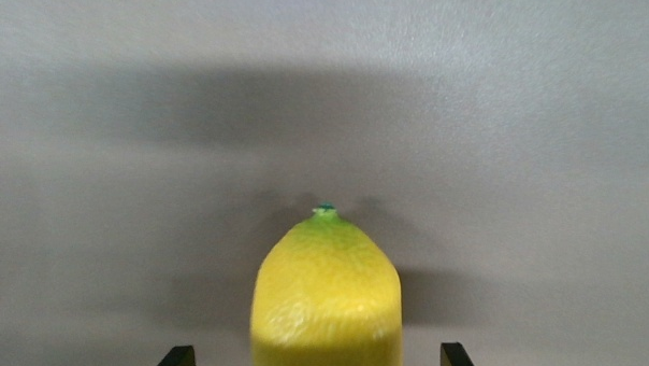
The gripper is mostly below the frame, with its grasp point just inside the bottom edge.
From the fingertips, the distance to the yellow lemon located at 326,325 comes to 0.038 m.
